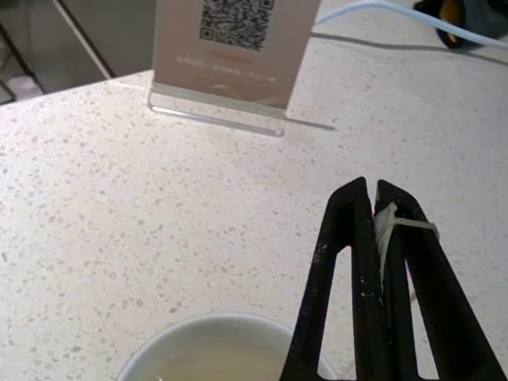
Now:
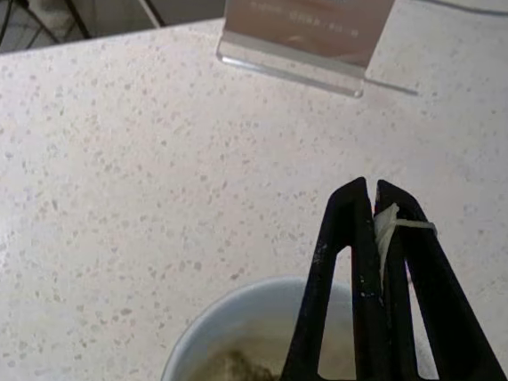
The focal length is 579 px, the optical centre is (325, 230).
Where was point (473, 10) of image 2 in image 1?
[384, 46]
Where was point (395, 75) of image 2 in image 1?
[313, 112]
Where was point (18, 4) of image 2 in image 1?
out of view
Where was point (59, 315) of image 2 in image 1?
[14, 357]
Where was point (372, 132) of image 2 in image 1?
[293, 167]
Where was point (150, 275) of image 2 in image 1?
[96, 314]
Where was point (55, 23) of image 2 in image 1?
out of view
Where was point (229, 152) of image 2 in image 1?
[163, 196]
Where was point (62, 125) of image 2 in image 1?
[6, 182]
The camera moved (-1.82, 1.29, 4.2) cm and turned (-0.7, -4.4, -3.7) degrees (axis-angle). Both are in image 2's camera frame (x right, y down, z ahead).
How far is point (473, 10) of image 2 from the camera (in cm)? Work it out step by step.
Match in image 1: (384, 46)
Lens distortion: small
Corrected for the turn = (384, 46) rotated by (0.7, 4.4, 3.7) degrees = (442, 42)
Disparity in y = 42 - 10 = 32 px
Pixels from centre = 42 - 230 = -188 px
Depth = (focal length * move down - pixels from centre * move ahead) / disparity = (579 * 1.29 - (-188) * 4.2) / 32 = (746.91 - (-789.6)) / 32 = 1536.51 / 32 = 48.0 cm
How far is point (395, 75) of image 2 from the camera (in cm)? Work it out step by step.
Match in image 1: (313, 112)
Lens distortion: small
Corrected for the turn = (313, 112) rotated by (0.7, 4.4, 3.7) degrees = (365, 105)
Disparity in x = 365 - 395 = -30 px
Pixels from centre = 365 - 325 = 40 px
Depth = (focal length * move right - pixels from centre * move ahead) / disparity = (579 * (-1.82) - 40 * 4.2) / (-30) = (-1053.78 - 168) / (-30) = -1221.78 / (-30) = 40.7 cm
